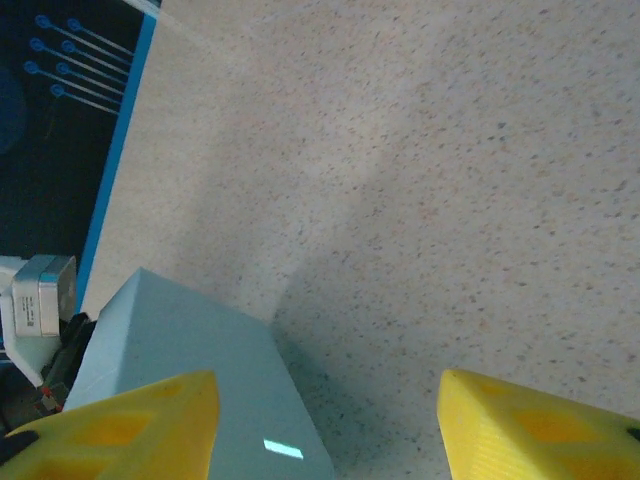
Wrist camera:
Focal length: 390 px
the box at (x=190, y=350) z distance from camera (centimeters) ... 22.7
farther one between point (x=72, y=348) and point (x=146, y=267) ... point (x=146, y=267)
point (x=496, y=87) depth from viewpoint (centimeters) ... 24.1
